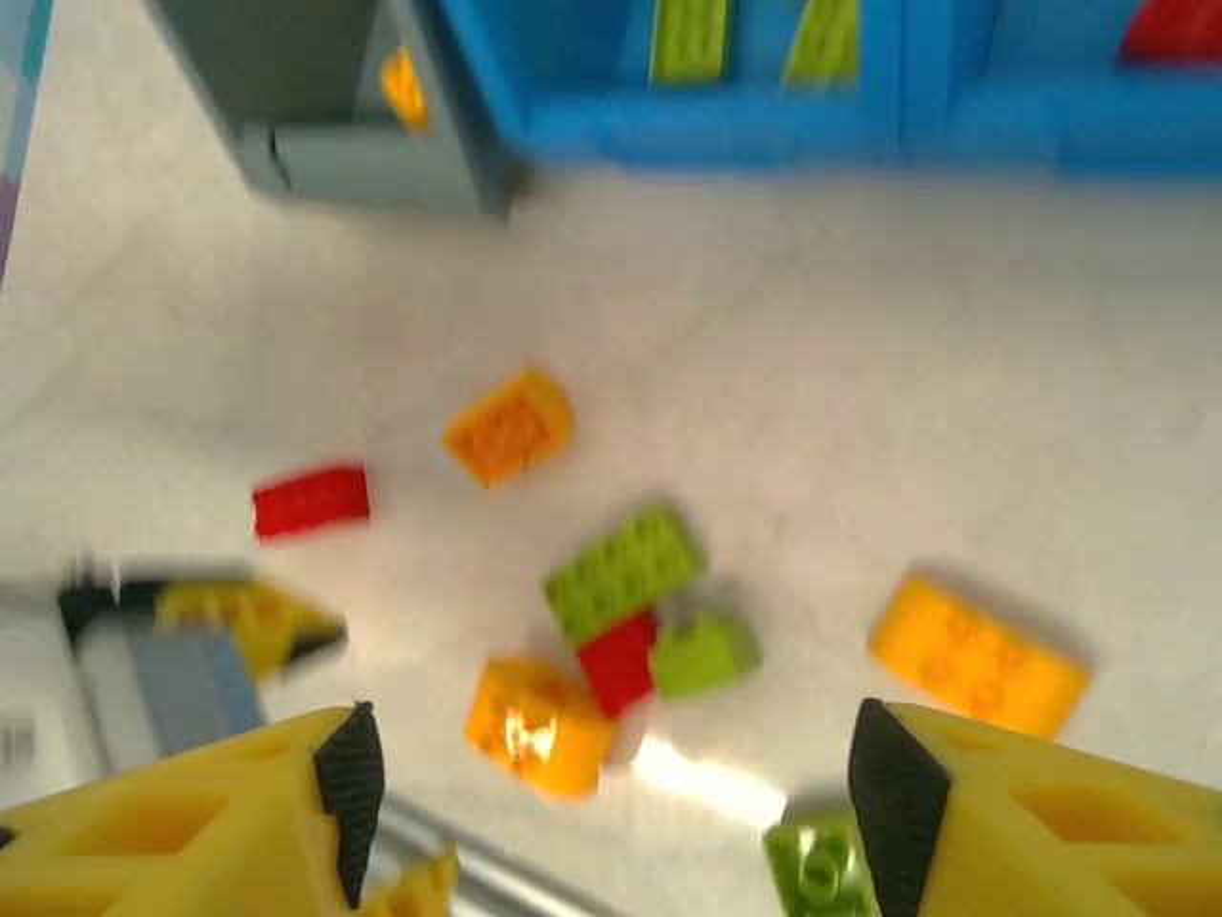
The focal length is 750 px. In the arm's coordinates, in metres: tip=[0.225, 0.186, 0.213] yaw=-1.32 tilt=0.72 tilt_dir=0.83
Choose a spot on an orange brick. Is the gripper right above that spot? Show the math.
Orange brick: pixel (990, 673)
Going straight down, the gripper lands at: (857, 616)
Error right in the image ≈ 0.042 m
Error up in the image ≈ -0.016 m
Image right, in the arm's axes = (cos(yaw), sin(yaw)) = (cos(-1.32), sin(-1.32)) = (0.248, -0.969)
Image up, in the arm's axes = (-sin(yaw), cos(yaw)) = (0.969, 0.248)
Move = error right · image right + error up · image up = 0.042 · (0.248, -0.969) + (-0.016) · (0.969, 0.248) = (-0.005, -0.045) m
New position = tip + move = (0.225, 0.186) + (-0.005, -0.045) = (0.220, 0.141) m
Length of the move = √((-0.005)² + (-0.045)²) = 0.045 m
Lined up (within 0.02 m)? 0.045 ≥ 0.02, so no
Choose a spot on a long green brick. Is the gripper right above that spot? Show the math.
Long green brick: pixel (646, 558)
Going straight down, the gripper lands at: (857, 616)
Error right in the image ≈ -0.076 m
Error up in the image ≈ 0.023 m
Image right, in the arm's axes = (cos(yaw), sin(yaw)) = (cos(-1.32), sin(-1.32)) = (0.248, -0.969)
Image up, in the arm's axes = (-sin(yaw), cos(yaw)) = (0.969, 0.248)
Move = error right · image right + error up · image up = -0.076 · (0.248, -0.969) + 0.023 · (0.969, 0.248) = (0.003, 0.079) m
New position = tip + move = (0.225, 0.186) + (0.003, 0.079) = (0.228, 0.265) m
Length of the move = √(0.003² + 0.079²) = 0.079 m
Lined up (within 0.02 m)? 0.079 ≥ 0.02, so no
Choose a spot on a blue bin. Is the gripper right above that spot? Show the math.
Blue bin: pixel (562, 65)
Going straight down, the gripper lands at: (857, 616)
Error right in the image ≈ -0.097 m
Error up in the image ≈ 0.224 m
Image right, in the arm's axes = (cos(yaw), sin(yaw)) = (cos(-1.32), sin(-1.32)) = (0.248, -0.969)
Image up, in the arm's axes = (-sin(yaw), cos(yaw)) = (0.969, 0.248)
Move = error right · image right + error up · image up = -0.097 · (0.248, -0.969) + 0.224 · (0.969, 0.248) = (0.193, 0.150) m
New position = tip + move = (0.225, 0.186) + (0.193, 0.150) = (0.418, 0.336) m
Length of the move = √(0.193² + 0.150²) = 0.244 m
Lined up (within 0.02 m)? 0.244 ≥ 0.02, so no
